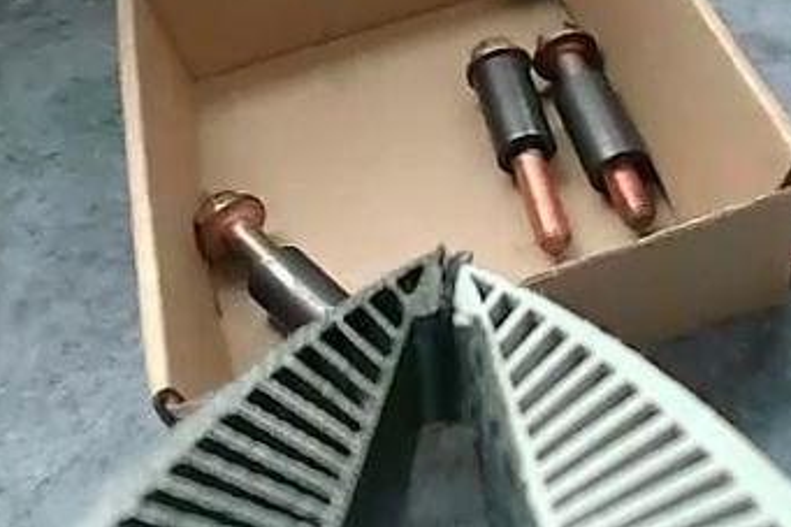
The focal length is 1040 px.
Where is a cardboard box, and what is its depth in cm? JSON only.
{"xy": [291, 49], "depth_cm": 35.9}
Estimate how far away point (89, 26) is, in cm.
38.8
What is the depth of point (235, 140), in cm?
33.5
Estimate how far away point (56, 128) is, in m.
0.352
